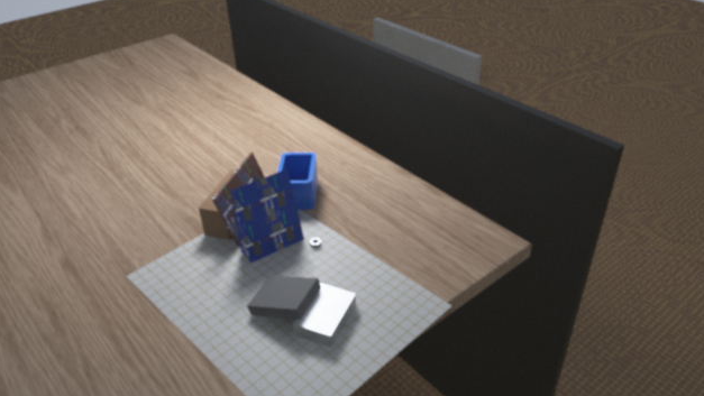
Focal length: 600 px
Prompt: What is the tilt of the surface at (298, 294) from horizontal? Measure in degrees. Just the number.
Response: 16

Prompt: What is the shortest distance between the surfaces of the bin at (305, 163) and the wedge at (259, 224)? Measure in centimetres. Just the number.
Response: 5.1

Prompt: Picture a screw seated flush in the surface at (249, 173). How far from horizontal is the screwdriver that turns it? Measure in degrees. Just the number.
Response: 19

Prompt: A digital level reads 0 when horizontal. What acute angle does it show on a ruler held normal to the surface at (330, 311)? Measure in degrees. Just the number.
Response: 90

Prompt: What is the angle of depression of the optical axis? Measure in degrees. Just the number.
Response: 36

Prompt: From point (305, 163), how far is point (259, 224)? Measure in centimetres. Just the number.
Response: 20.5

